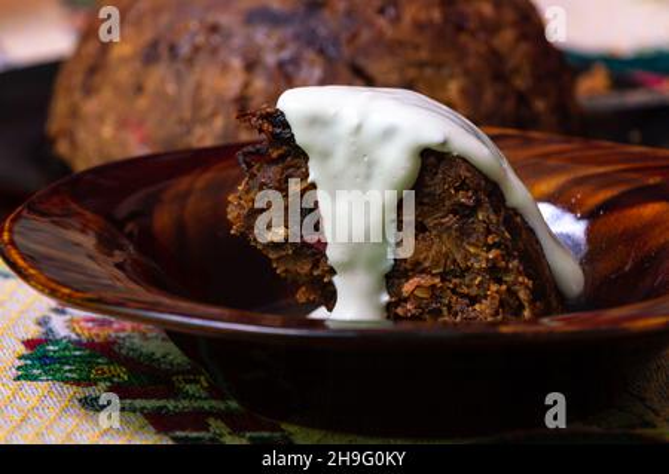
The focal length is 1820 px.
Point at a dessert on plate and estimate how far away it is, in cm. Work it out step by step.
Location: (445, 208)
Opposite edges: (246, 149), (579, 291)
Size in pixels = √((579 − 246)² + (291 − 149)²) = 362 px
Real size ≈ 8.7 cm
Depth = focal length × real size ÷ size in pixels = 1820 × 8.7 ÷ 362 = 43.7 cm
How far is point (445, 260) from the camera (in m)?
0.436
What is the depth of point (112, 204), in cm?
49.3
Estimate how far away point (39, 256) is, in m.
0.427
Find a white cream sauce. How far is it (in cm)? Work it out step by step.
Location: (393, 164)
Opposite edges: (277, 104), (580, 291)
Size in pixels = √((580 − 277)² + (291 − 104)²) = 356 px
Real size ≈ 8.5 cm
Depth = focal length × real size ÷ size in pixels = 1820 × 8.5 ÷ 356 = 43.5 cm
